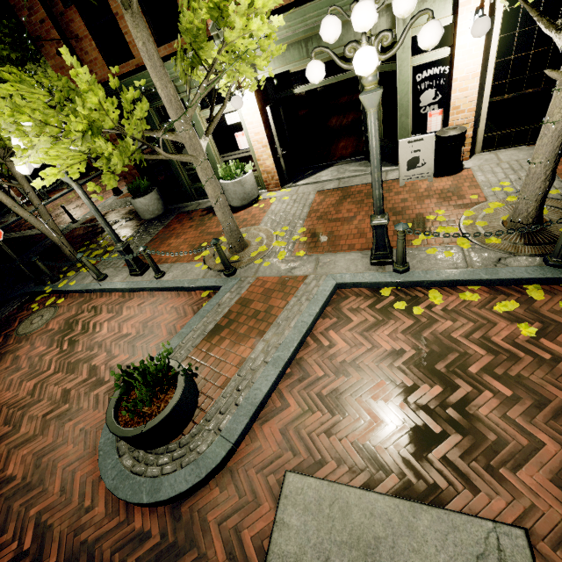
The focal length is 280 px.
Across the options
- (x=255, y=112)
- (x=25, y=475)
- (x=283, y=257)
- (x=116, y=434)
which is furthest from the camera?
(x=255, y=112)

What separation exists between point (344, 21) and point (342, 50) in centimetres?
48

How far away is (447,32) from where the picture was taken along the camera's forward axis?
6957mm

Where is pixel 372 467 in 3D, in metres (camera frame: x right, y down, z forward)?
(0.93, 1.90, 2.86)

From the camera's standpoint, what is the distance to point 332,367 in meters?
3.84

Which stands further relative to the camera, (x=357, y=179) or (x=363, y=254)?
(x=357, y=179)

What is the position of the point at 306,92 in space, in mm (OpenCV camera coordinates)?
(1353, -10186, 15195)

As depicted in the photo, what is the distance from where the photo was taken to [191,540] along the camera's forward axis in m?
2.81

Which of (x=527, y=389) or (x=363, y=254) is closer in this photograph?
(x=527, y=389)

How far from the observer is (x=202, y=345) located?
4656 millimetres

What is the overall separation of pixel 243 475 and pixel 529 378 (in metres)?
3.32

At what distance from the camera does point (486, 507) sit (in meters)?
2.41

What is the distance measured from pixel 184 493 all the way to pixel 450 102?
28.6ft

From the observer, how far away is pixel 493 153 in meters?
6.89

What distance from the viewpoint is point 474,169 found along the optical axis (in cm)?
656

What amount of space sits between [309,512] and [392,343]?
2.18 meters

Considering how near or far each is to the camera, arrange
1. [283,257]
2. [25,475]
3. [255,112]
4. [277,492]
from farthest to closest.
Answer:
[255,112] > [283,257] > [25,475] > [277,492]

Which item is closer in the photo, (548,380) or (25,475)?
(548,380)

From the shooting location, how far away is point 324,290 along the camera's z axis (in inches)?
189

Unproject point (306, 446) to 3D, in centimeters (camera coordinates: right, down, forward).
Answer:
(28, 187, 318)

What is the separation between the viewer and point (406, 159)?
6.58m

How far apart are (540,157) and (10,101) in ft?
22.3

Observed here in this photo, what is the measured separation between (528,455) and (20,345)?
29.8 ft
